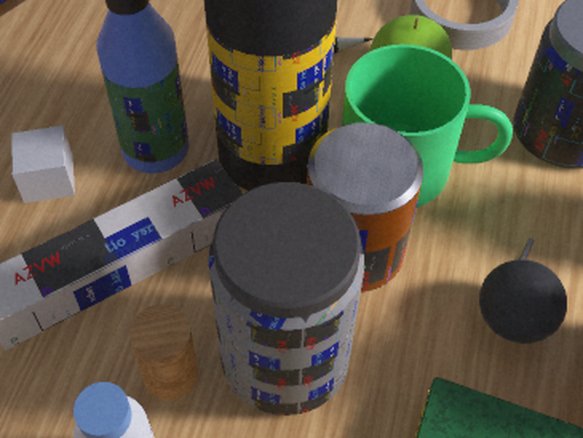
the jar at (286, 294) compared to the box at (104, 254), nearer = The jar.
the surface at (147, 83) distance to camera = 59 cm.
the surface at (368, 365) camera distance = 59 cm.
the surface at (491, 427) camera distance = 53 cm.
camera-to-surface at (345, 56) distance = 75 cm.
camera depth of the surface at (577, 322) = 61 cm.
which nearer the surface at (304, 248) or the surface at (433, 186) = The surface at (304, 248).
